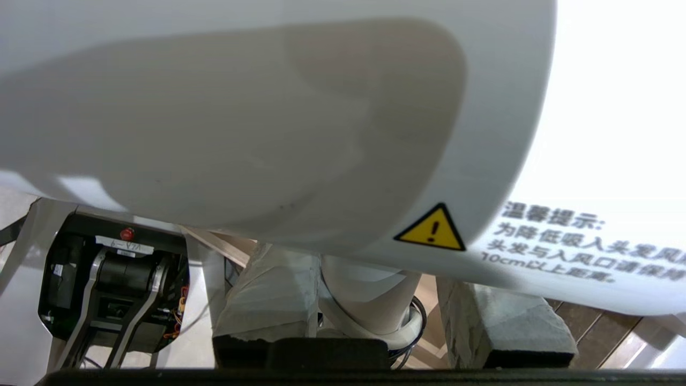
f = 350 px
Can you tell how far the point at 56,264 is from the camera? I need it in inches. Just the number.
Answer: 27.8
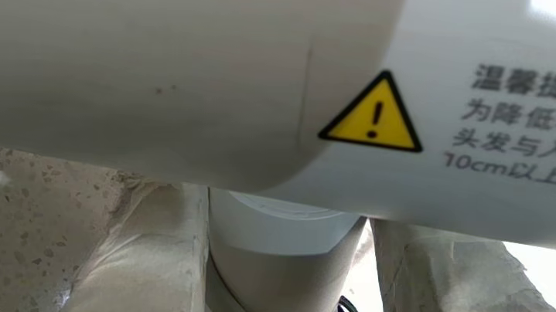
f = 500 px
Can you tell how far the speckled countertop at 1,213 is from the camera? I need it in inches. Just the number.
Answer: 8.8
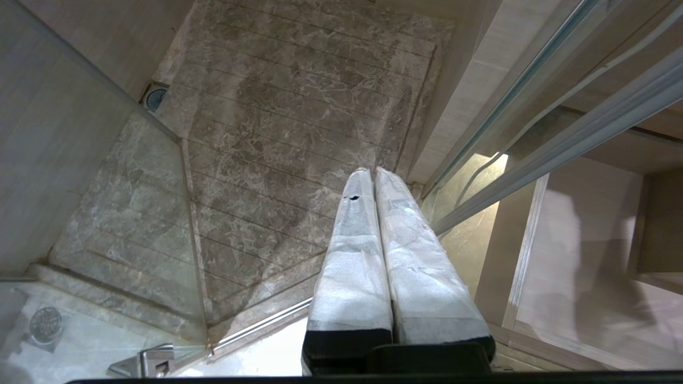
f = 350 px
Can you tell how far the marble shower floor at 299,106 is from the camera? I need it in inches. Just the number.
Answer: 37.5
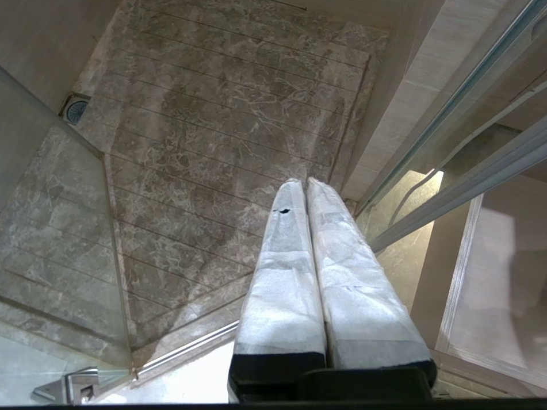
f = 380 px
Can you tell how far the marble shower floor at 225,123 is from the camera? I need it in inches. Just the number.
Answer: 38.6
